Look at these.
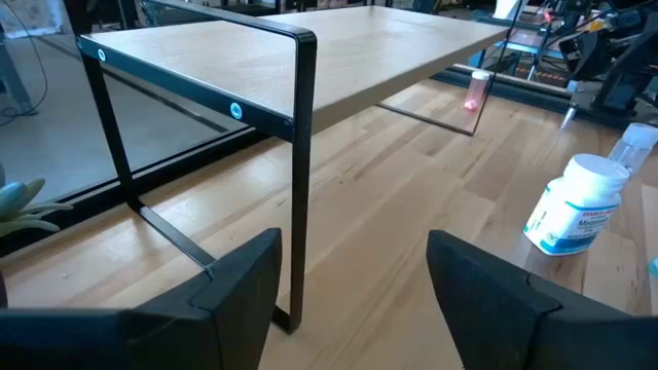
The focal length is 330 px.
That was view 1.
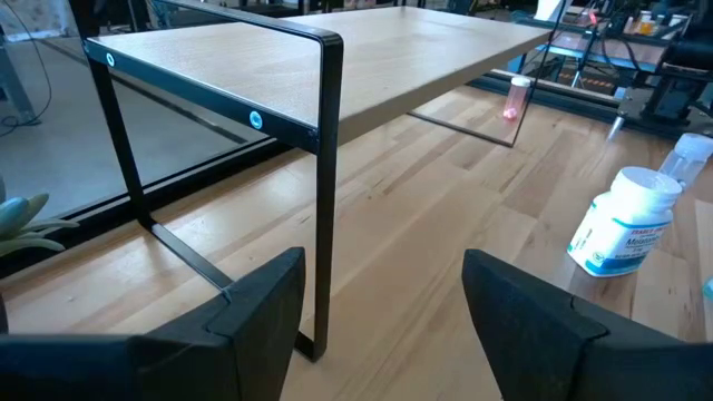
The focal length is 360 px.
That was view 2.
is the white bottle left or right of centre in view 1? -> Right.
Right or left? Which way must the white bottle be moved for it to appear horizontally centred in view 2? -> Left.
